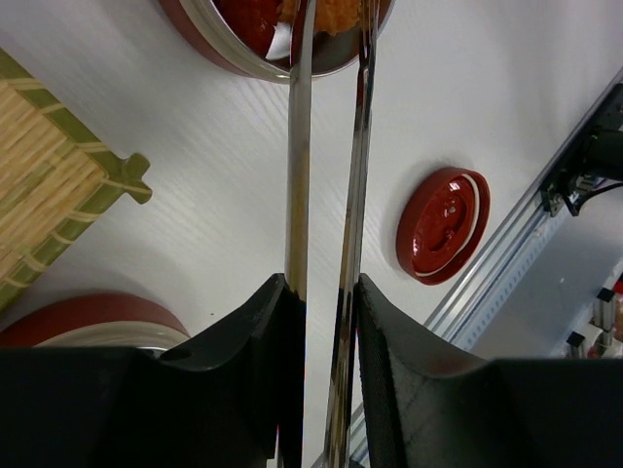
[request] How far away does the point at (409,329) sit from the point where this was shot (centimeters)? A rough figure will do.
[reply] About 9 cm.
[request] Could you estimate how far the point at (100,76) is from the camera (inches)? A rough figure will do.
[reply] Depth: 7 in.
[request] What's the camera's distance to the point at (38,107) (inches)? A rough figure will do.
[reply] It's 6 in away.
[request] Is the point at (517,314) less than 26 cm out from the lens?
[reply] No
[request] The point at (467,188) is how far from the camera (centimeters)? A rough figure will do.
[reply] About 37 cm.
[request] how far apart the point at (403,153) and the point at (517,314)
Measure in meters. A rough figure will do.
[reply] It comes to 0.42 m.
